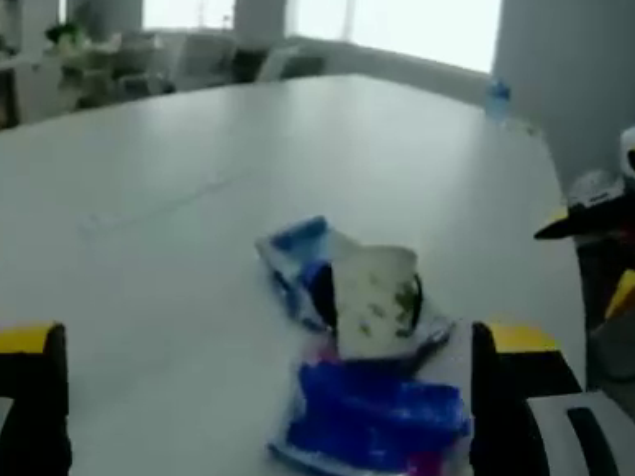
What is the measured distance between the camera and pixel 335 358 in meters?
0.27

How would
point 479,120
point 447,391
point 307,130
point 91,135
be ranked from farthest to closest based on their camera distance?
point 479,120 > point 307,130 > point 91,135 > point 447,391

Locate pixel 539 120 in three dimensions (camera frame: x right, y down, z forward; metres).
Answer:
(1.461, -0.666, 1.827)

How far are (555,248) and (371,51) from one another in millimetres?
2229

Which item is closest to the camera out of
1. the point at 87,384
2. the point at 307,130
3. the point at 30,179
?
the point at 87,384

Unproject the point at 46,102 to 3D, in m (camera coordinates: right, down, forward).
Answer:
(-2.167, -1.021, 2.021)

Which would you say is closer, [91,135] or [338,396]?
[338,396]

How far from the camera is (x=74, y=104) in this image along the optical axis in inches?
88.21

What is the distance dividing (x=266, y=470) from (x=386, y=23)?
2.58 m

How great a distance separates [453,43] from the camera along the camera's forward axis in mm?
1927

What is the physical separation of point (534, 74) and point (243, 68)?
2105 mm

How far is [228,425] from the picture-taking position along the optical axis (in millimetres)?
221

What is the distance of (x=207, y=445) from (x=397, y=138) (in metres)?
0.83

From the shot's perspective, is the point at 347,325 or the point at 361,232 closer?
the point at 347,325

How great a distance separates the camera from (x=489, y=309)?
36.4 cm

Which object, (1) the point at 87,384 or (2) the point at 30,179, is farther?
(2) the point at 30,179

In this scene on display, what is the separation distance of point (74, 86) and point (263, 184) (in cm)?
282.7

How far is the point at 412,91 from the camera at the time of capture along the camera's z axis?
5.734 ft

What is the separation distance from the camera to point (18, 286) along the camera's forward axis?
262 millimetres

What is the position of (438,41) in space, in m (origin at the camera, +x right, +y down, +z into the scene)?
(0.867, -1.259, 1.976)

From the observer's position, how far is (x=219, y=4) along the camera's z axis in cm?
275.9

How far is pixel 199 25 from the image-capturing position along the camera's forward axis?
2.99 metres

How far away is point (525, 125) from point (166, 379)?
184.0 cm
